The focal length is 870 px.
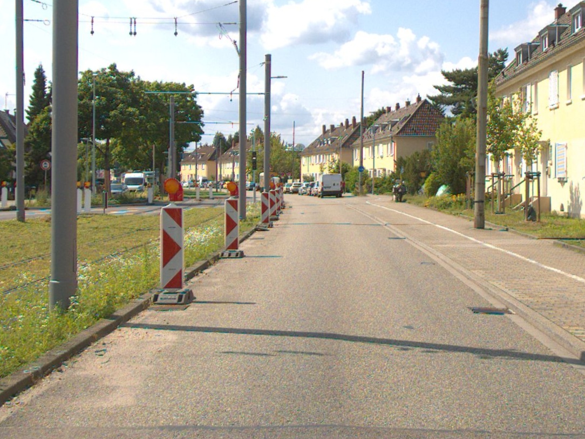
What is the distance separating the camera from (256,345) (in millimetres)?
7973

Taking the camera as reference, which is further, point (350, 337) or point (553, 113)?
point (553, 113)

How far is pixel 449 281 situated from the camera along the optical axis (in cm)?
1313

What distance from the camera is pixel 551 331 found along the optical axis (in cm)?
893

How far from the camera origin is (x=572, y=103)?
33057mm

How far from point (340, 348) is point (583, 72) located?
87.9ft

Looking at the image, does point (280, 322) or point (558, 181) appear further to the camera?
point (558, 181)

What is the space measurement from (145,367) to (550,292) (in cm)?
636

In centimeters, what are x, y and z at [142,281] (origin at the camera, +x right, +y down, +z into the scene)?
(-203, 80, 1207)

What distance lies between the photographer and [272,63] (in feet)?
198

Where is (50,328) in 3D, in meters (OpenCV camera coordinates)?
(-2.18, 0.94, 8.13)

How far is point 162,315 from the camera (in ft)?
32.5

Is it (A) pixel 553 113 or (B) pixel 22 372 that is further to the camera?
(A) pixel 553 113

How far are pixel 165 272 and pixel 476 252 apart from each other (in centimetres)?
704

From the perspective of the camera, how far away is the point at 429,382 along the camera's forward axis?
648 cm

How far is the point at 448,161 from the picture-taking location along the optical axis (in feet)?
148

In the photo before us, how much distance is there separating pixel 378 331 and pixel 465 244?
11833mm

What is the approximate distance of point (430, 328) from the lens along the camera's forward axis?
347 inches

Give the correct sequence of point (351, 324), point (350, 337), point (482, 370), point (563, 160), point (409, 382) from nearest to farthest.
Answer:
point (409, 382) < point (482, 370) < point (350, 337) < point (351, 324) < point (563, 160)

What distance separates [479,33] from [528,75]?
48.4 feet

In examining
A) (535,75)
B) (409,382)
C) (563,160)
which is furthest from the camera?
(535,75)

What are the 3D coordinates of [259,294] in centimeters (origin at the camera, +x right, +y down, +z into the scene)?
(-43, 94, 1161)

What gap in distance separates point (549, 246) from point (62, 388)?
48.9 ft
